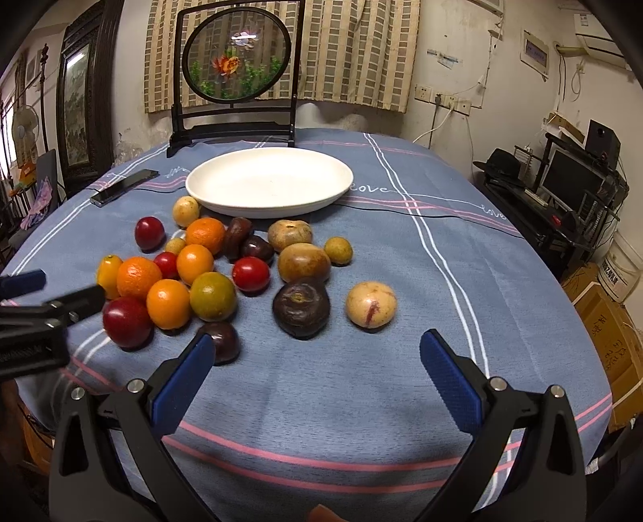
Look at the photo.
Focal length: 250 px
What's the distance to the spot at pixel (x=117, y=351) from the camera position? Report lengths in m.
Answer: Approximately 0.136 m.
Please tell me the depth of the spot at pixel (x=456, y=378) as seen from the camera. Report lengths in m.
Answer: Approximately 0.070 m.
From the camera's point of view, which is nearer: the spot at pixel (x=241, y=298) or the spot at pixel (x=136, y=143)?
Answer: The spot at pixel (x=241, y=298).
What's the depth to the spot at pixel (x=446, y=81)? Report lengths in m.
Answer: Approximately 0.911 m.
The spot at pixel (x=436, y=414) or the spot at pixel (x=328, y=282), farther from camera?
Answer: The spot at pixel (x=328, y=282).
